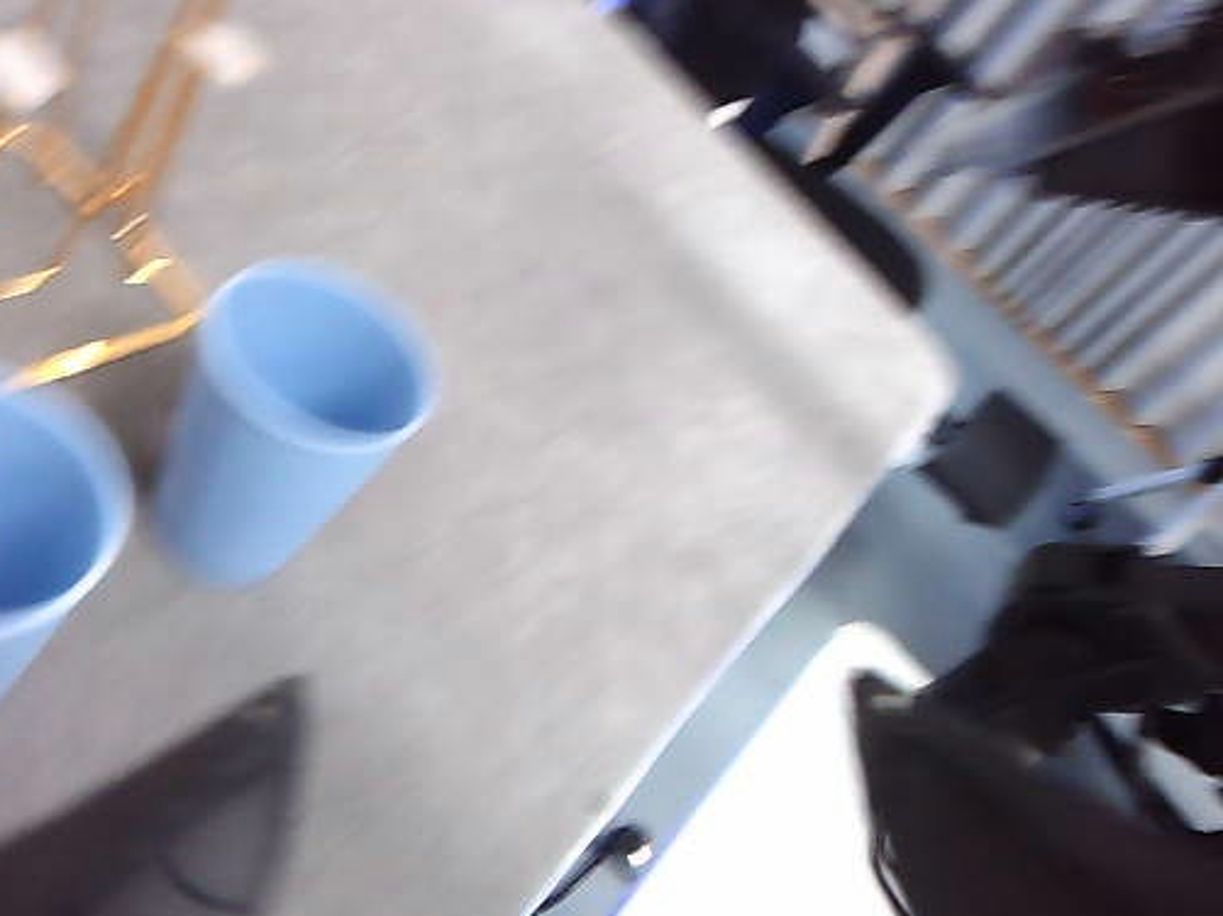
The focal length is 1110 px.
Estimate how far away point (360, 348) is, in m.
0.418
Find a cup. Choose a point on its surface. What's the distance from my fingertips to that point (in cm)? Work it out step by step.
Where the fingertips would meet: pixel (576, 709), depth ≈ 13.3 cm
Cup: pixel (311, 379), depth ≈ 42.8 cm
Ahead = object depth - fingertip depth = 42.8 - 13.3 = 29.5 cm
Right of the fingertips ≈ -10.2 cm
Down from the fingertips ≈ -6.8 cm
Distance = √(ahead² + right² + down²) = √(29.5² + (-10.2)² + (-6.8)²) = 31.9 cm
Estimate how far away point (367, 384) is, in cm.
42.0
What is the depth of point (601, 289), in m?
0.718
